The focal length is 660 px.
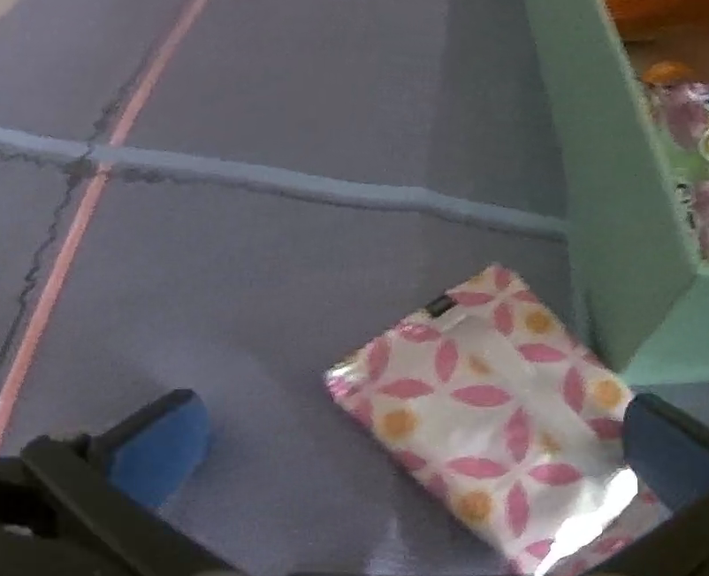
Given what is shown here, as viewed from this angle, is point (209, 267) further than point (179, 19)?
No

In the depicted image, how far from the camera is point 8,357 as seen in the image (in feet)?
0.55

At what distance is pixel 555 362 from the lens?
16.3cm

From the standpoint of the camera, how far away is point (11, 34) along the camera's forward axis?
9.58 inches

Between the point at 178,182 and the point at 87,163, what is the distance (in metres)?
0.04

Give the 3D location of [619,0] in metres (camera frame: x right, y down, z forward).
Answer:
(0.101, -0.110, 0.220)

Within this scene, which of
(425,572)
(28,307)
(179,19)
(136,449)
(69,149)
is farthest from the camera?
(179,19)

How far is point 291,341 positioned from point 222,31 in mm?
140

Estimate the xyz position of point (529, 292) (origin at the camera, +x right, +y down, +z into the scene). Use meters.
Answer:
(0.049, 0.002, 0.180)

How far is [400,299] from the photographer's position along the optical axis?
0.18m

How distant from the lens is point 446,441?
152 millimetres

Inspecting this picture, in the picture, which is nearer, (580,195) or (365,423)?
(365,423)

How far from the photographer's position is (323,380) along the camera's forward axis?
170mm

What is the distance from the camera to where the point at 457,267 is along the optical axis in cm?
18.9

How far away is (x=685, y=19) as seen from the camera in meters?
0.22

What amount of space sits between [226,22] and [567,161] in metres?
0.15

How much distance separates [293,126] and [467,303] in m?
0.09

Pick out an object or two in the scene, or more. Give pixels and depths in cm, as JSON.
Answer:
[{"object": "checked cloth", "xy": [263, 43], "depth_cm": 24.1}, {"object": "mint-green box", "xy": [607, 132], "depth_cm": 16.9}, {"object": "pink flower-print packet", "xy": [483, 424], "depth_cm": 15.4}]
